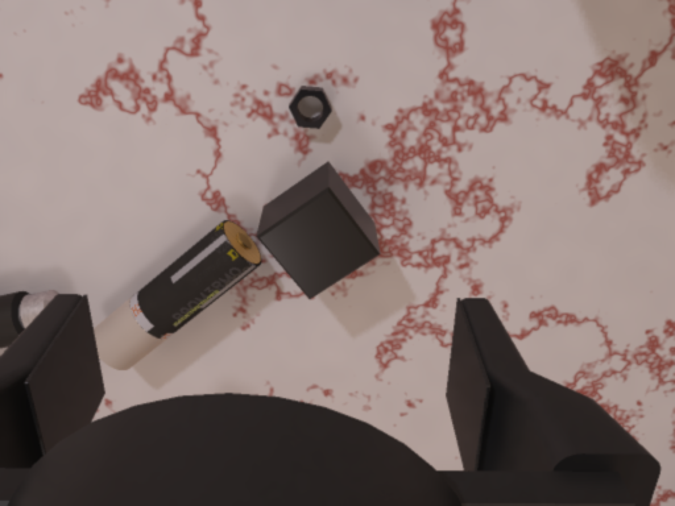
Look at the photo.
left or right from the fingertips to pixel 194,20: left
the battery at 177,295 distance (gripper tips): 11.8 centimetres
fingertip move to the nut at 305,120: right 0.2 centimetres, up 1.2 centimetres, forward 11.6 centimetres
